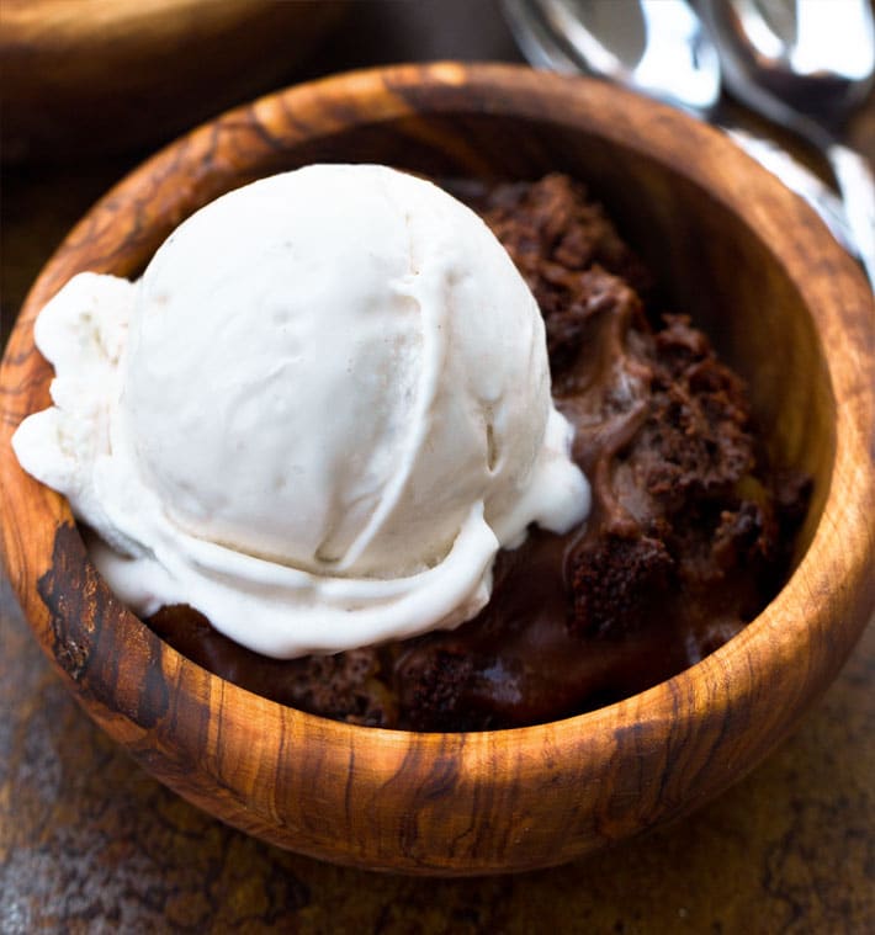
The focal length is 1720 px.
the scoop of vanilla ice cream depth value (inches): 9
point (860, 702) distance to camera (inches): 11
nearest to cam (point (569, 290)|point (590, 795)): point (590, 795)
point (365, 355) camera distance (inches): 9
